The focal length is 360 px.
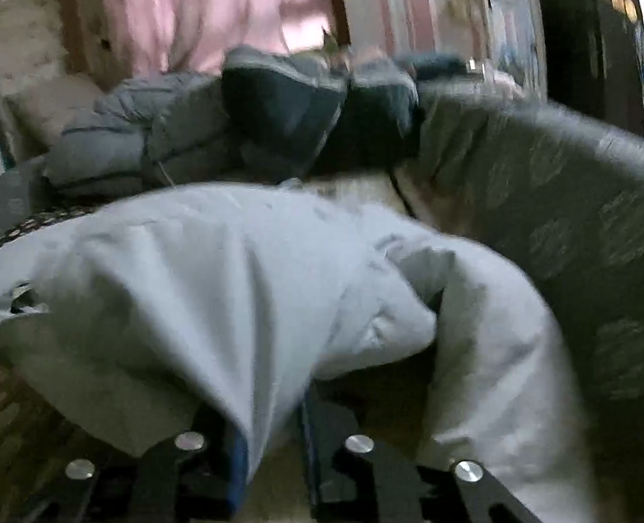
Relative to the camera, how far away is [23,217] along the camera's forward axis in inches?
39.97

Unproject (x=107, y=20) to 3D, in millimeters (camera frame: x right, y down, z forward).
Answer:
(-1183, -1462, 1479)

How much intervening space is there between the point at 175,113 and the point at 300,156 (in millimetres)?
490

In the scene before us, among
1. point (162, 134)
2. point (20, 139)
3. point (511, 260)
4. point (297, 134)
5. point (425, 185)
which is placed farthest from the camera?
point (20, 139)

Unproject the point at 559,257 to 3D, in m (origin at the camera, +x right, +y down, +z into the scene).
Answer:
(0.277, -0.008, 0.351)

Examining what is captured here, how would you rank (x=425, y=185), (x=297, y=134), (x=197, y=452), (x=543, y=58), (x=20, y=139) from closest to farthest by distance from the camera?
(x=197, y=452) < (x=425, y=185) < (x=297, y=134) < (x=20, y=139) < (x=543, y=58)

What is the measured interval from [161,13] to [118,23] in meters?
0.264

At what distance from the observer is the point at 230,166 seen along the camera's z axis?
1045 mm

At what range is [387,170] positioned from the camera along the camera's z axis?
3.012ft

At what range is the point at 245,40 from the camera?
164.3cm

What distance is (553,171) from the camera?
1.247ft

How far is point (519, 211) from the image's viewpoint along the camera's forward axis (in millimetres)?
448

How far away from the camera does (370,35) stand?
1641 mm

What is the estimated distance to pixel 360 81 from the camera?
0.905 meters

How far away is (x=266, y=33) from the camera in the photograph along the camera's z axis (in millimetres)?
1652

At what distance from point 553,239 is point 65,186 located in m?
1.442

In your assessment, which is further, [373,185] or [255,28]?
[255,28]

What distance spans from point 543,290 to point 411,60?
107.9cm

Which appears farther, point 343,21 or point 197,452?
point 343,21

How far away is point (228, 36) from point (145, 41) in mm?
506

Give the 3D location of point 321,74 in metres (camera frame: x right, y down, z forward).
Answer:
(0.012, -0.569, 0.992)

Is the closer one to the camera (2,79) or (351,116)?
(351,116)

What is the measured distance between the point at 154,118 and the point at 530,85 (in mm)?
2046
